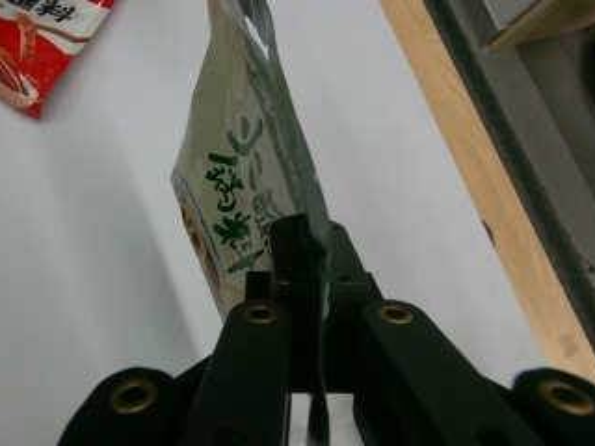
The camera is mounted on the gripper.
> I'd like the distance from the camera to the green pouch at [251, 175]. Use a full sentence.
The distance from the camera to the green pouch at [251, 175] is 118 mm.
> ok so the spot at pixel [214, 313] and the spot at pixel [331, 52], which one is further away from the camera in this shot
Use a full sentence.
Seen from the camera, of the spot at pixel [214, 313] and the spot at pixel [331, 52] the further one is the spot at pixel [331, 52].
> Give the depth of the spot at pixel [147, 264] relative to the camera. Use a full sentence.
The depth at the spot at pixel [147, 264] is 305 mm.
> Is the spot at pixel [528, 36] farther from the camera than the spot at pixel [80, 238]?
yep
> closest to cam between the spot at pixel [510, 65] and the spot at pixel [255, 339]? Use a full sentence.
Depth-wise, of the spot at pixel [510, 65] and the spot at pixel [255, 339], the nearer is the spot at pixel [255, 339].
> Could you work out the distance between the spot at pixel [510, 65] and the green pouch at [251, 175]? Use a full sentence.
Measured point to point, the spot at pixel [510, 65] and the green pouch at [251, 175] are 1655 mm apart.
